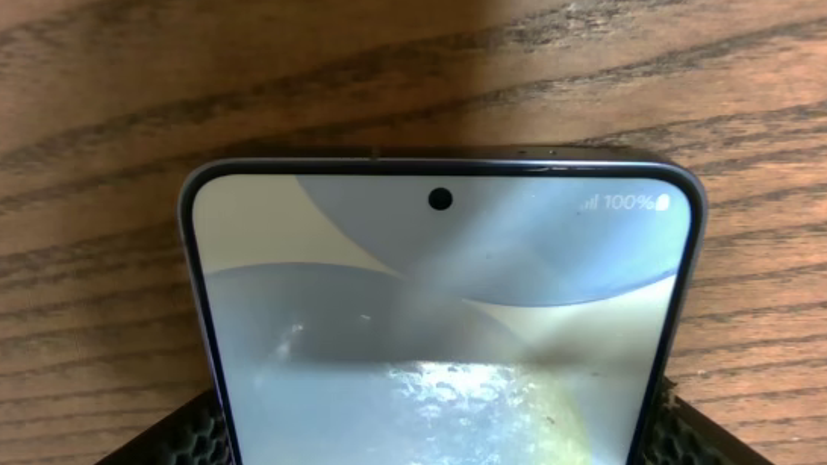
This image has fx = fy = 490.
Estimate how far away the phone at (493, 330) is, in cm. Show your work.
Physical size ≈ 7.8 cm
Edges: (203, 330), (673, 330)
Size in pixels = 673 − 203 = 470 px
Distance = focal length × physical size ÷ size in pixels = 490 × 7.8 ÷ 470 = 8.1 cm
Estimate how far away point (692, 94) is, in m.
0.072
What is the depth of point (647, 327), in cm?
8.0
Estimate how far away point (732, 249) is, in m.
0.082
